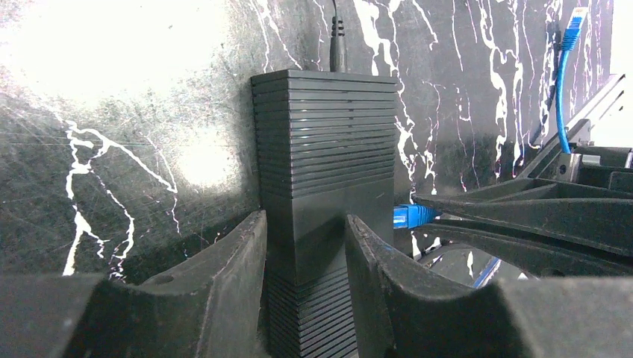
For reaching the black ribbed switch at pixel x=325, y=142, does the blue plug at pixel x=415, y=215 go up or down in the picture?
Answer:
Up
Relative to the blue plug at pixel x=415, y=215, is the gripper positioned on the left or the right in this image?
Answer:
Left
